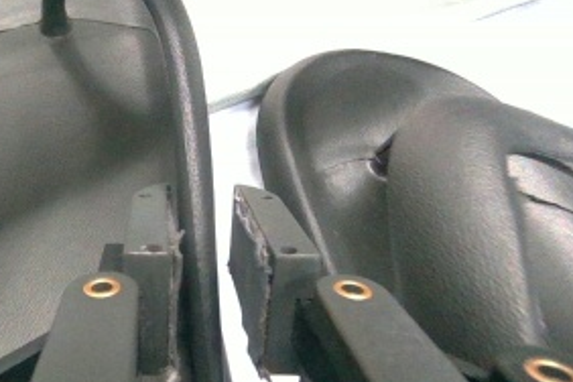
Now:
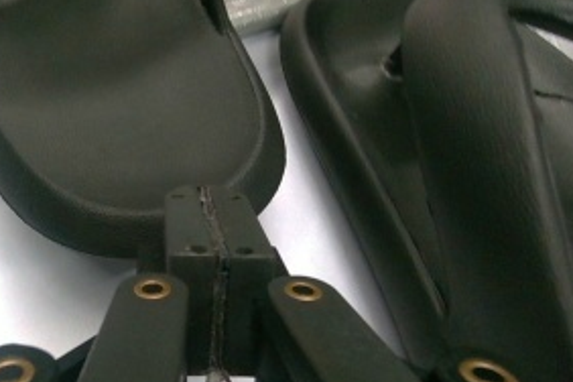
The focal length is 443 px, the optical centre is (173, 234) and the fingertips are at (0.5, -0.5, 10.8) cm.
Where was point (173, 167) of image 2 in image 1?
[108, 344]
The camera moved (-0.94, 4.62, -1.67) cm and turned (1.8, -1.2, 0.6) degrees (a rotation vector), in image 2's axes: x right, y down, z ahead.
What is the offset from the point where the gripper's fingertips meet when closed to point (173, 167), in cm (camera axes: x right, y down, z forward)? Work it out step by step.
In image 1: (108, 344)
Lens distortion: small
With the camera's turn undone = (108, 344) rotated by (-1.8, 1.2, -0.6) degrees = (118, 359)
Shift in y = 359 - 167 = 192 px
Pixels from centre = 359 - 234 = 125 px
Depth = (focal length * move down - pixels from centre * move ahead) / shift = (443 * 4.62 - 125 * (-1.67)) / 192 = (2046.66 - (-208.75)) / 192 = 2255.41 / 192 = 11.7 cm
Right of the camera = (x - centre x) * depth / focal length = (173 - 173) * 11.7 / 443 = 0.0 cm
Down from the camera = (y - centre y) * depth / focal length = (167 - 234) * 11.7 / 443 = -1.8 cm
From the fingertips = (right, down, depth) - fingertips = (0.0, -1.8, 11.7) - (0.5, -0.5, 10.8) = (-0.5, -1.3, 0.9) cm
Is that point where the fingertips would close? maybe
